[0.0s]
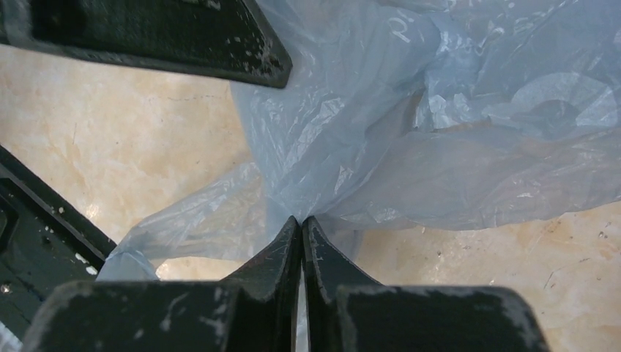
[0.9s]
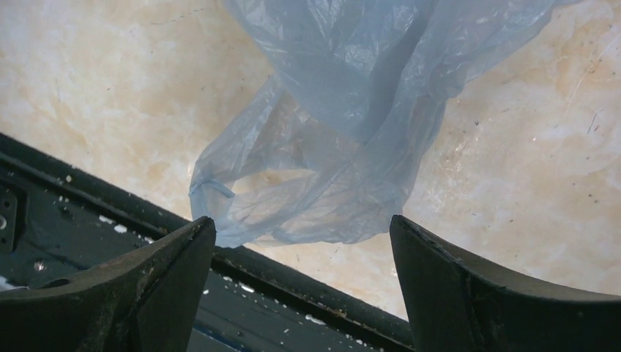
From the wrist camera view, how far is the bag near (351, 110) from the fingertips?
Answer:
0.101 meters
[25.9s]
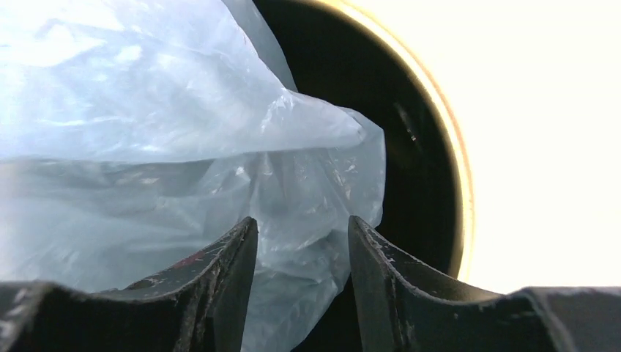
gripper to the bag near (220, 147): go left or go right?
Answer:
Left
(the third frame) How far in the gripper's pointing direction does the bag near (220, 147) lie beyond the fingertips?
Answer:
0.039 meters
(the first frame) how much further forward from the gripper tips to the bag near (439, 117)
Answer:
0.061 meters
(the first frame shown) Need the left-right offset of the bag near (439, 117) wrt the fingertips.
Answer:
Right 0.077 meters
